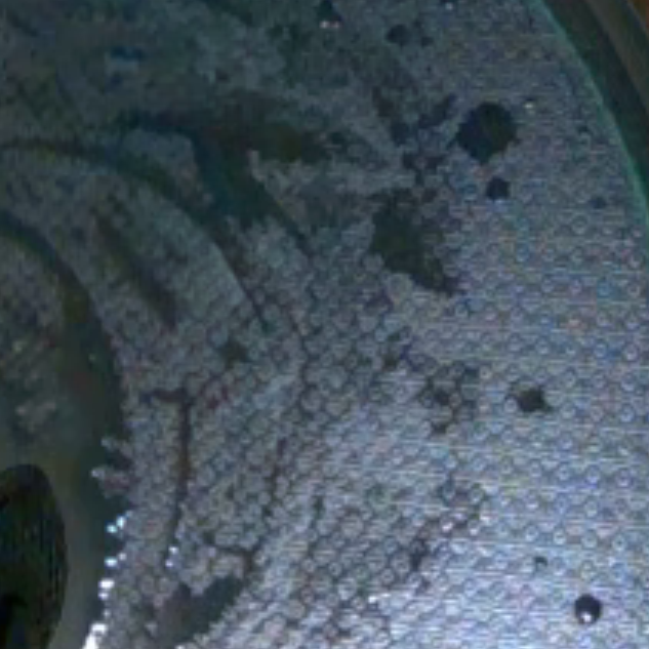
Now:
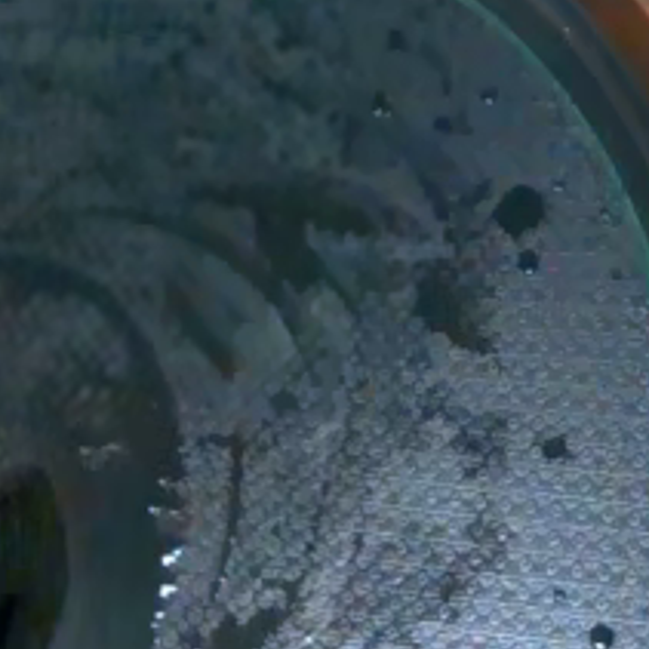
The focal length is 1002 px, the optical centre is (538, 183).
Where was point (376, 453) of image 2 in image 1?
[335, 408]
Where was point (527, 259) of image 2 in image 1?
[496, 188]
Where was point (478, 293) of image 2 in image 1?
[442, 227]
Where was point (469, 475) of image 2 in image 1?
[437, 431]
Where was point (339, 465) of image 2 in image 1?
[295, 422]
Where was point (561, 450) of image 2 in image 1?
[538, 403]
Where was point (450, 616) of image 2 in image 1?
[421, 586]
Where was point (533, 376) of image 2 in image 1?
[506, 320]
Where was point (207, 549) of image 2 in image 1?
[156, 513]
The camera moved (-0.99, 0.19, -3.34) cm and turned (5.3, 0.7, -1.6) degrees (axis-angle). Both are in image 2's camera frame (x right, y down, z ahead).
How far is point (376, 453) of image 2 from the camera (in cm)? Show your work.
Same point in image 1: (335, 408)
Lens distortion: small
Without the rotation = (335, 408) rotated by (-5.3, -0.7, 1.6) degrees = (309, 502)
Shift in x = 309 - 376 = -67 px
Pixels from centre = 309 - 538 = -229 px
Depth = (focal length * move right - pixels from centre * move ahead) / shift = (1002 * (-0.99) - (-229) * (-3.34)) / (-67) = (-991.98 - 764.86) / (-67) = -1756.84 / (-67) = 26.2 cm
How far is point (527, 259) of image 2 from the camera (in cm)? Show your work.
Same point in image 1: (496, 188)
Lens distortion: small
Without the rotation = (496, 188) rotated by (-5.3, -0.7, 1.6) degrees = (482, 280)
Shift in x = 482 - 527 = -45 px
Pixels from centre = 482 - 538 = -56 px
Depth = (focal length * move right - pixels from centre * move ahead) / shift = (1002 * (-0.99) - (-56) * (-3.34)) / (-45) = (-991.98 - 187.04) / (-45) = -1179.02 / (-45) = 26.2 cm
